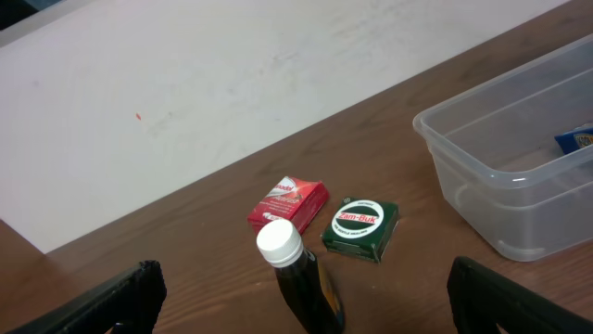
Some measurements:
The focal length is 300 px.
To crop this photo so the bottle at (308, 290) is cut out but the blue packet at (575, 139) stays in, which side should be trimmed: right or left? Answer in JSON.
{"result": "left"}

Reading the picture downward from its upper edge, which comes last, the bottle at (308, 290) or the blue packet at (575, 139)? Answer in JSON.
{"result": "the bottle"}

Which direction, left or right as seen in the image, should the bottle at (308, 290) be nudged to get it farther from the blue packet at (575, 139)? Answer in JSON.
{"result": "left"}

